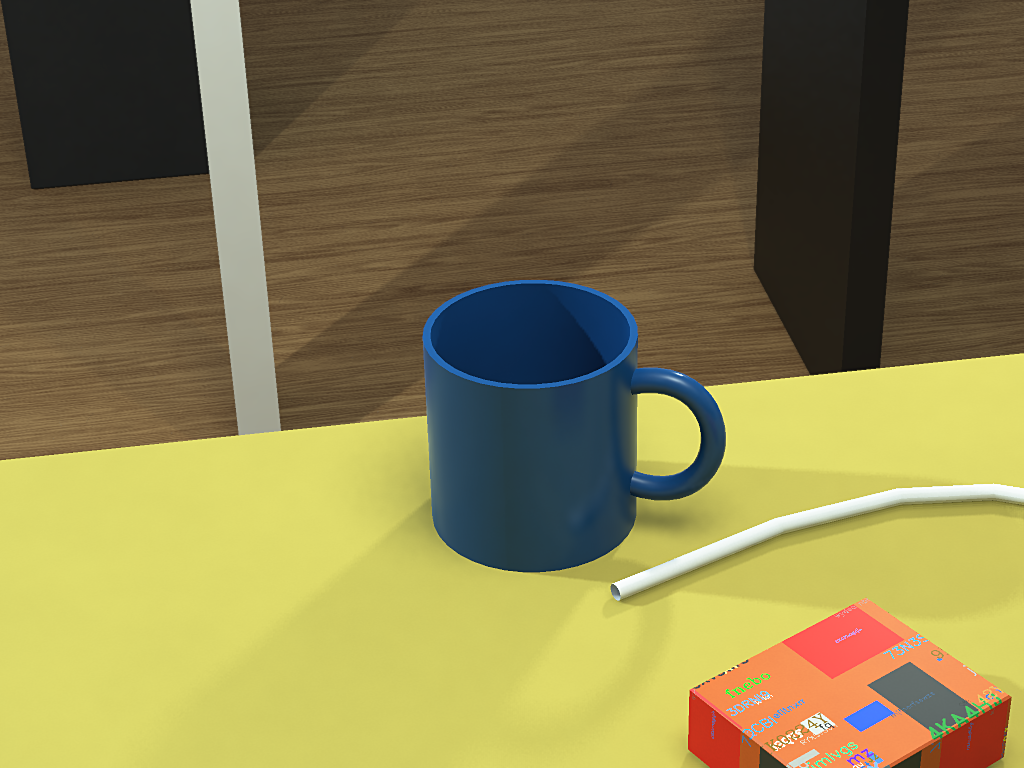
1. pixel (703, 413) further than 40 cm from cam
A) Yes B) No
A) Yes
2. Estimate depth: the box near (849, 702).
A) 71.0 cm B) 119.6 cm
A) 71.0 cm
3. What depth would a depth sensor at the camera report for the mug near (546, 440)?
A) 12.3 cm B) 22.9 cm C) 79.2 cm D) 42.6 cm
C) 79.2 cm
